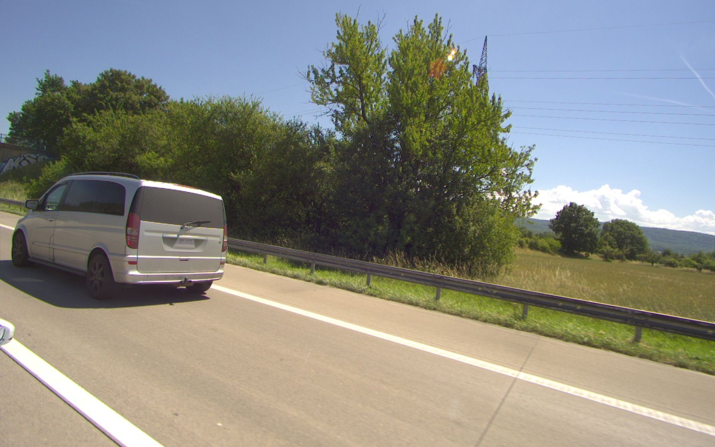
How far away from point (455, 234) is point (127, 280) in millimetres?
11954

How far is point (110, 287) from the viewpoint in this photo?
17.8 ft

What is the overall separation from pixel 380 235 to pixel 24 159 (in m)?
54.6

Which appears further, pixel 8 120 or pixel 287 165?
pixel 8 120

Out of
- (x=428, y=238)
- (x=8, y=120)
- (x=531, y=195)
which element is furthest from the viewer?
(x=8, y=120)

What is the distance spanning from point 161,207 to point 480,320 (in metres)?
6.46

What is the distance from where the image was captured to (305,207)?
803 inches

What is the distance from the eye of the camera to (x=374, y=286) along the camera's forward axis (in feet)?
34.3

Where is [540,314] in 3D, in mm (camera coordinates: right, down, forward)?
(4658, 2009, 9431)

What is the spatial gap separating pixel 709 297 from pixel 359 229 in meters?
20.1

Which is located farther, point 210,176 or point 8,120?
point 8,120

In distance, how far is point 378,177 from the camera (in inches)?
674

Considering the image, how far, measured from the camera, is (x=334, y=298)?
27.3ft

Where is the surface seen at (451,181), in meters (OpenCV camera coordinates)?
(3.99, -2.19, 15.97)

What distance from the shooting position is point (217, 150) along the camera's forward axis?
23085mm

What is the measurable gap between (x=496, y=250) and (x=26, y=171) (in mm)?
55551

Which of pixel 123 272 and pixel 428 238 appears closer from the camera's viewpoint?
pixel 123 272

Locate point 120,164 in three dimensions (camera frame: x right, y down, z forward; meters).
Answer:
(-16.92, -4.69, 26.08)

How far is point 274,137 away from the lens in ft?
59.6

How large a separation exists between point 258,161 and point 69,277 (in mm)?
12209

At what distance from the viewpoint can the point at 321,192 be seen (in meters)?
20.6

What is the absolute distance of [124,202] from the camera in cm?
531

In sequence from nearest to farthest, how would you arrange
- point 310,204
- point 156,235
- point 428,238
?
point 156,235 → point 428,238 → point 310,204
